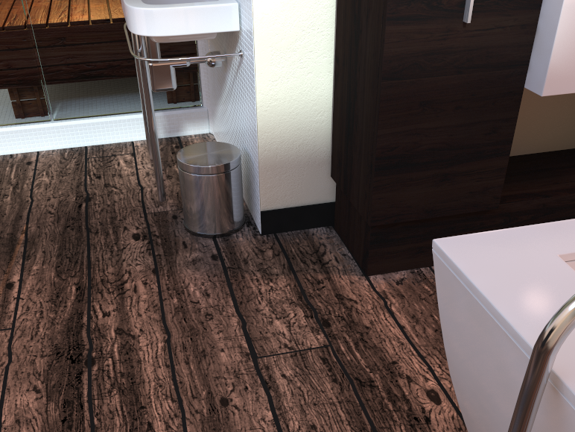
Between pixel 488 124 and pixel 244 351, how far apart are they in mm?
910

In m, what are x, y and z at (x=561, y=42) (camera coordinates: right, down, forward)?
(0.68, -0.43, 1.67)

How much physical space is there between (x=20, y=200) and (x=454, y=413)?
181 centimetres

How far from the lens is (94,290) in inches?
79.1

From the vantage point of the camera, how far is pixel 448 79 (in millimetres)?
1736

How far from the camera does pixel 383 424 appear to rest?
5.08 ft

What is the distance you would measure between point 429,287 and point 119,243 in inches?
41.1

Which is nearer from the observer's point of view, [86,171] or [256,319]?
[256,319]

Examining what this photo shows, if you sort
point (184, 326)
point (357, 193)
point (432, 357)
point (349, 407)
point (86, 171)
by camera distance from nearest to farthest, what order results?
point (349, 407) → point (432, 357) → point (184, 326) → point (357, 193) → point (86, 171)

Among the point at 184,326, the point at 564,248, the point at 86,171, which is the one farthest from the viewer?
the point at 86,171

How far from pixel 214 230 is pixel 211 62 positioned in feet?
2.04

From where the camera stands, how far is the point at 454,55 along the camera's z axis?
171 centimetres

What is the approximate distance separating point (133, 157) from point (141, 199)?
1.37 feet

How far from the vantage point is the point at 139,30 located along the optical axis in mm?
2023

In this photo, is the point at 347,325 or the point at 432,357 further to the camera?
the point at 347,325

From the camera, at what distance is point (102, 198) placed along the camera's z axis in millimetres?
2549

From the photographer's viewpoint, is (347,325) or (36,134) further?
(36,134)

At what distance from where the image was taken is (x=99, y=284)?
2039mm

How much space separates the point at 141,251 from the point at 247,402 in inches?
31.4

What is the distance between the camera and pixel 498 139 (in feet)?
6.17

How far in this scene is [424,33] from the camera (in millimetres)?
1653

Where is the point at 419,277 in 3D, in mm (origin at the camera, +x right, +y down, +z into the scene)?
(410, 192, 2064)

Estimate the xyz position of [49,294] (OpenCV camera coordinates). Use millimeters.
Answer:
(-731, 240, 1994)
